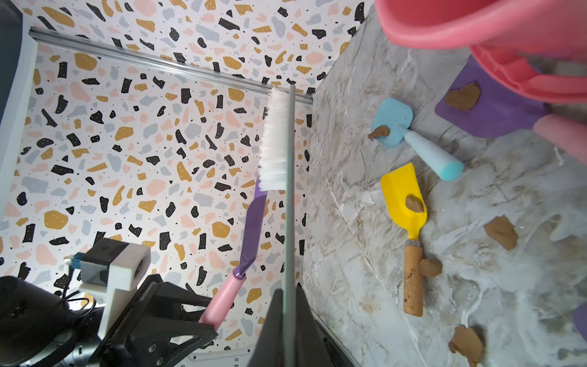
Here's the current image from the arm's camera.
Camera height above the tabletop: 26.3 cm
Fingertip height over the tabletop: 23.2 cm
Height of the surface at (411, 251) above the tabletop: 2.0 cm
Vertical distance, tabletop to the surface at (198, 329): 28.2 cm
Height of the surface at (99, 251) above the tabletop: 37.8 cm
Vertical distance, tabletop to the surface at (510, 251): 0.0 cm
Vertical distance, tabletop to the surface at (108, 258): 36.8 cm
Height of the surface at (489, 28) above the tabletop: 17.5 cm
